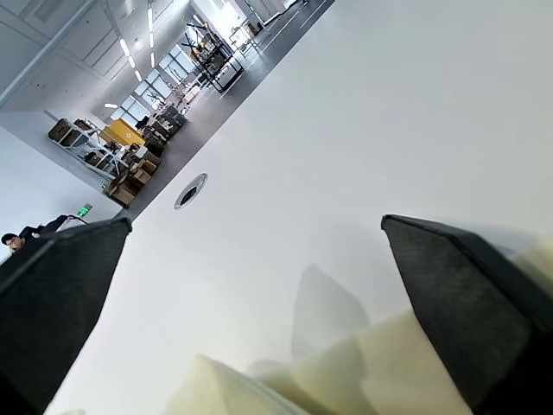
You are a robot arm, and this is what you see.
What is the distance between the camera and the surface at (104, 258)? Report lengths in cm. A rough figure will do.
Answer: Around 8 centimeters.
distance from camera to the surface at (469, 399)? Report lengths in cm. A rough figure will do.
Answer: About 6 centimeters.
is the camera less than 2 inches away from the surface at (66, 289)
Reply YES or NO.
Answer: NO
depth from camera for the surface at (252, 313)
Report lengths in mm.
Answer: The camera is 145 millimeters from the surface at (252, 313).
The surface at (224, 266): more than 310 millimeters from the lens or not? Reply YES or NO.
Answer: NO
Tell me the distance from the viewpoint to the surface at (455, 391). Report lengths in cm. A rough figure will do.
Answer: Depth: 7 centimeters.
